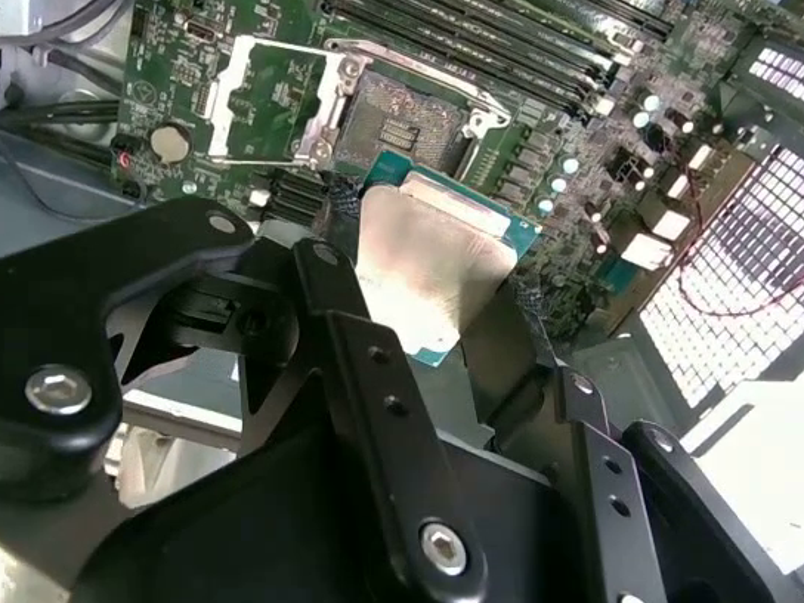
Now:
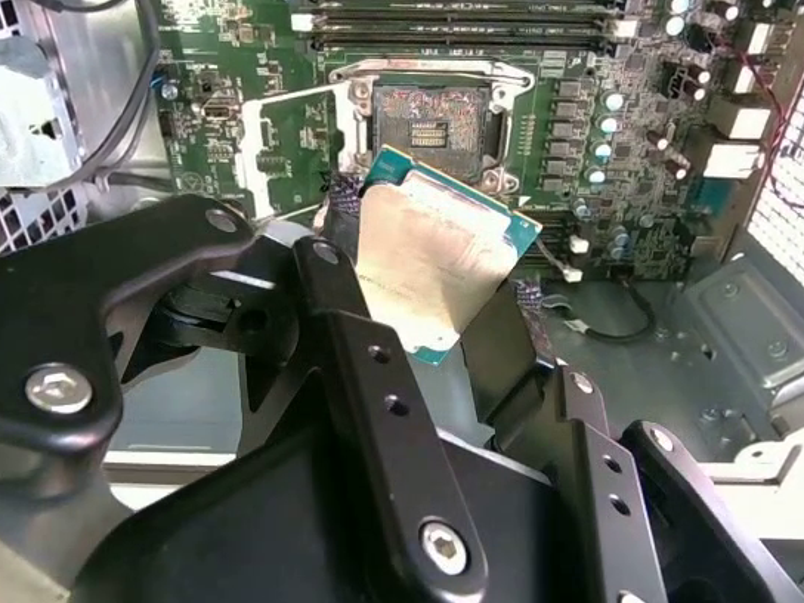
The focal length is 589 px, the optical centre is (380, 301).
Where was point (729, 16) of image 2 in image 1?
[684, 129]
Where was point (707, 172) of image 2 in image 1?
[624, 254]
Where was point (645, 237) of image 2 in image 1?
[552, 294]
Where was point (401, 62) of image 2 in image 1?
[398, 56]
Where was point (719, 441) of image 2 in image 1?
hidden
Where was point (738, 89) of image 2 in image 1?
[670, 193]
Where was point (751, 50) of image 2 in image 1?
[691, 164]
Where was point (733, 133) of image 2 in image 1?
[656, 229]
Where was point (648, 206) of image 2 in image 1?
[564, 267]
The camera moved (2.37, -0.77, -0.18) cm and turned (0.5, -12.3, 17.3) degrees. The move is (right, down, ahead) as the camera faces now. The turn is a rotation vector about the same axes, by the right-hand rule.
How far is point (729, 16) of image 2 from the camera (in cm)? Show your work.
Match in image 1: (684, 129)
Lens distortion: small
With the camera's turn undone = (684, 129) rotated by (-0.5, 12.3, -17.3) degrees = (785, -3)
Shift in x = 785 − 729 = 56 px
Pixels from centre = 785 − 380 = 405 px
Depth = (focal length × move right − pixels from centre × move ahead) / shift = (589 × 2.37 − 405 × (-0.18)) / 56 = (1395.93 − (-72.9)) / 56 = 1468.83 / 56 = 26.2 cm
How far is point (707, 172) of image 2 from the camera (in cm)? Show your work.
Match in image 1: (624, 254)
Lens distortion: small
With the camera's turn undone = (624, 254) rotated by (-0.5, 12.3, -17.3) degrees = (758, 155)
Shift in x = 758 − 707 = 51 px
Pixels from centre = 758 − 380 = 378 px
Depth = (focal length × move right − pixels from centre × move ahead) / shift = (589 × 2.37 − 378 × (-0.18)) / 51 = (1395.93 − (-68.04)) / 51 = 1463.97 / 51 = 28.7 cm
